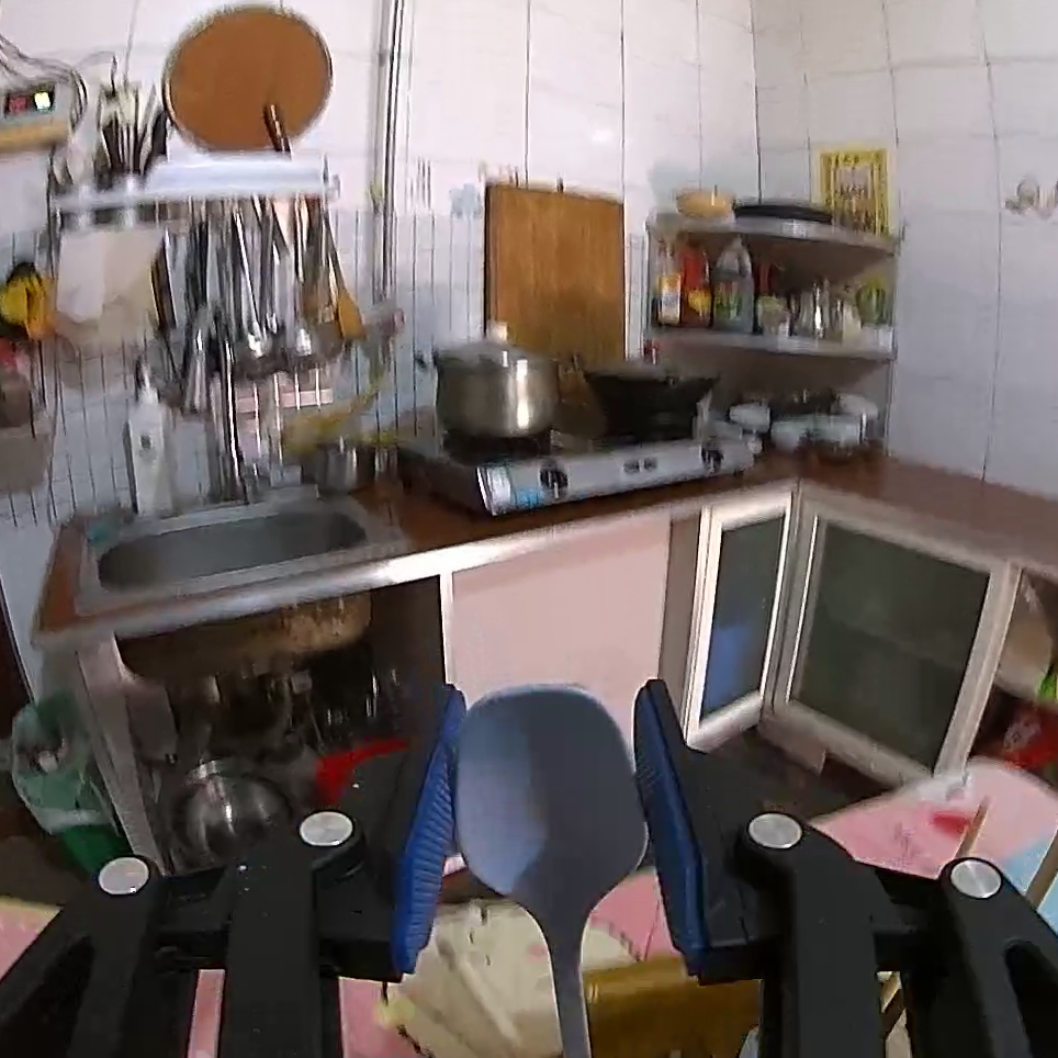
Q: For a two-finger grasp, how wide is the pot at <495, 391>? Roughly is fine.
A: My estimate is 0.2 meters.
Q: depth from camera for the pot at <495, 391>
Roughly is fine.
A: Maybe 1.2 meters.
